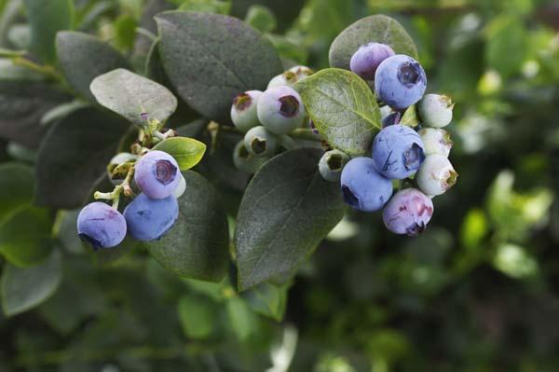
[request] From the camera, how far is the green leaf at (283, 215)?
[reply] 30.4 cm
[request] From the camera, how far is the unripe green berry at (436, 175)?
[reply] 28.2 cm
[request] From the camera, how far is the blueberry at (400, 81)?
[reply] 27.9 cm
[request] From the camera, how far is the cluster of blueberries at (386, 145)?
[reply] 27.2 cm
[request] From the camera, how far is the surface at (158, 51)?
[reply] 33.5 cm
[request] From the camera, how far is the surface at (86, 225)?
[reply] 26.7 cm
